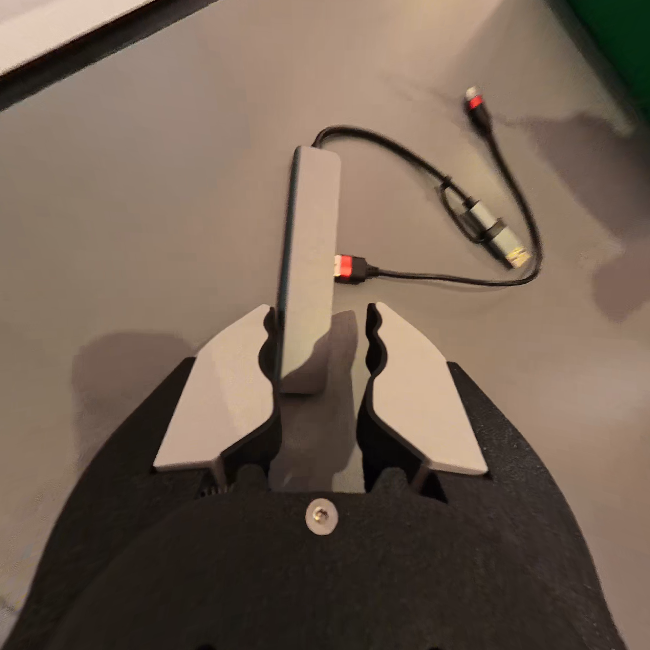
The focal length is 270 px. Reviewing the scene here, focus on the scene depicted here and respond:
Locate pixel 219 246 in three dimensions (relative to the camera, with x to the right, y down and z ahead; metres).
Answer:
(-0.057, -0.042, 0.147)

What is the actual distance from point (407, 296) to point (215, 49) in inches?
7.26

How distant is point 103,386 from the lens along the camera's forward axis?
0.415 ft

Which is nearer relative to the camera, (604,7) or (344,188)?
(344,188)

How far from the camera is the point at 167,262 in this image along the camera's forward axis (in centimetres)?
14.0

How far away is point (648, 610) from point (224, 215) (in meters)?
0.377

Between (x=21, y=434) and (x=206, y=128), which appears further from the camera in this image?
(x=206, y=128)

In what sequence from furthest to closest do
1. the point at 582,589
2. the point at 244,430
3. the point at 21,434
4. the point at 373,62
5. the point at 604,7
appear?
the point at 604,7
the point at 373,62
the point at 21,434
the point at 244,430
the point at 582,589

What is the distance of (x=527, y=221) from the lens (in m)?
0.201

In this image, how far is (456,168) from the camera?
0.192m

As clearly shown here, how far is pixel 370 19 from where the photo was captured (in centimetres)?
18.8

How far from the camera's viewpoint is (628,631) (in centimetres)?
18.0

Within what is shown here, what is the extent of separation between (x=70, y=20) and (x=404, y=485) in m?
0.251

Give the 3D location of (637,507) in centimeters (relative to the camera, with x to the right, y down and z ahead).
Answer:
(22.3, 13.0, 19.5)

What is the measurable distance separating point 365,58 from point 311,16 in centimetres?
4.2

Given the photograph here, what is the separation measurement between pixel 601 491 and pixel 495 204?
214mm

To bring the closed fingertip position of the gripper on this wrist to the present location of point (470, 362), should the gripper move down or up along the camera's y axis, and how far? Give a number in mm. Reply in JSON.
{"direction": "down", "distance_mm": 33}

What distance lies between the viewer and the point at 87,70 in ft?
0.465

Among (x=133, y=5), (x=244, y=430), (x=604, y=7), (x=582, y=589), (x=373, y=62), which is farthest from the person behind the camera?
(x=604, y=7)

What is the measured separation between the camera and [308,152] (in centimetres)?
15.5

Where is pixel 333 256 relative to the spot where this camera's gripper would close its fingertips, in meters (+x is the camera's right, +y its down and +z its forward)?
(0.006, -0.030, 0.008)

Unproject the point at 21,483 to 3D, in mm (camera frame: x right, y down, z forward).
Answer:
(-128, 67, 115)

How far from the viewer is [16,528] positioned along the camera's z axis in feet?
0.370

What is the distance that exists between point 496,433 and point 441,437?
0.047 feet

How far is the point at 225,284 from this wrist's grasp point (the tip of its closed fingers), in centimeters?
5.4

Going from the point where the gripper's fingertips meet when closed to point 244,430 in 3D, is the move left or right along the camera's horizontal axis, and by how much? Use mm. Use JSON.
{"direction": "left", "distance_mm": 19}
